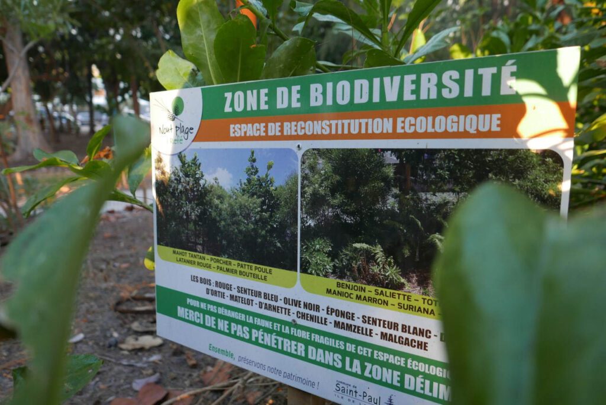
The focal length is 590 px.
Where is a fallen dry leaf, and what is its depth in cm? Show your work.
Position in the image: (141, 343)
Edge pixels: (118, 345), (163, 340)
Apparent size = √((163 - 118)² + (345 - 340)²) = 45 px
Real size ≈ 9.5 cm
Distance from the camera = focal length × real size / apparent size = 590 × 9.5 / 45 = 124.6 cm
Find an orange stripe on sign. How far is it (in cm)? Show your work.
Position in the image: (400, 125)
Edge pixels: (197, 134), (573, 119)
Apparent size = √((573 - 197)² + (134 - 119)²) = 376 px
Real size ≈ 40.2 cm
Distance from the camera = focal length × real size / apparent size = 590 × 40.2 / 376 = 63.1 cm
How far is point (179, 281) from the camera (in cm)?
83.4
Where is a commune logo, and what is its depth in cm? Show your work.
Position in the image: (175, 119)
Edge pixels: (164, 153), (184, 89)
Apparent size = √((184 - 164)² + (153 - 89)²) = 67 px
Real size ≈ 9.5 cm
Distance from the camera = focal length × real size / apparent size = 590 × 9.5 / 67 = 83.7 cm
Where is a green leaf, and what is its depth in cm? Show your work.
Position in the image: (238, 51)
Edge pixels: (234, 18), (243, 80)
Apparent size = √((243 - 234)² + (80 - 18)²) = 63 px
Real size ≈ 8.3 cm
Distance from the camera = focal length × real size / apparent size = 590 × 8.3 / 63 = 77.7 cm
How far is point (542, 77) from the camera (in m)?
0.57
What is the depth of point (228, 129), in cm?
76.1
